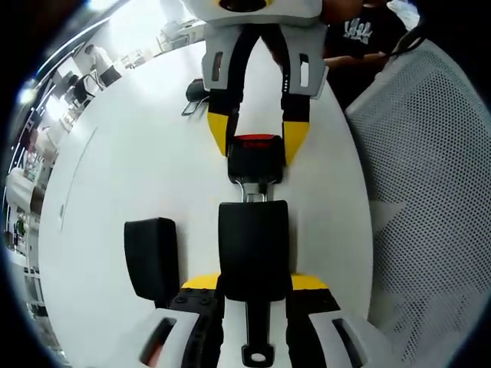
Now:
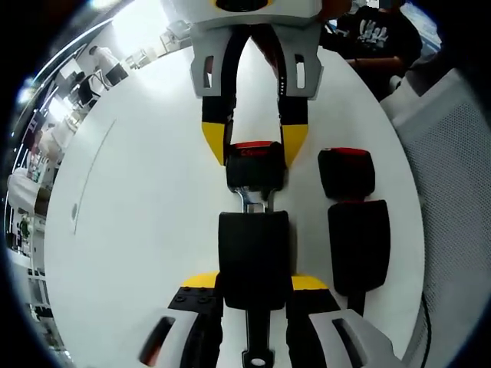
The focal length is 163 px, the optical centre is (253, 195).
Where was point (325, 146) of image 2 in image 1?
hidden
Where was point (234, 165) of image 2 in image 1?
moved
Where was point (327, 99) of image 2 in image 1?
[265, 98]
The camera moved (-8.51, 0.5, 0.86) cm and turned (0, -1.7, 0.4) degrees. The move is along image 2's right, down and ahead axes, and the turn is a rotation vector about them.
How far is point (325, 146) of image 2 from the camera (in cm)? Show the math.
In image 1: hidden, so can't triangulate
Estimated depth ≈ 15.8 cm
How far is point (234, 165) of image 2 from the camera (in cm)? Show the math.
In image 1: it moved, so can't triangulate
Estimated depth ≈ 13.7 cm
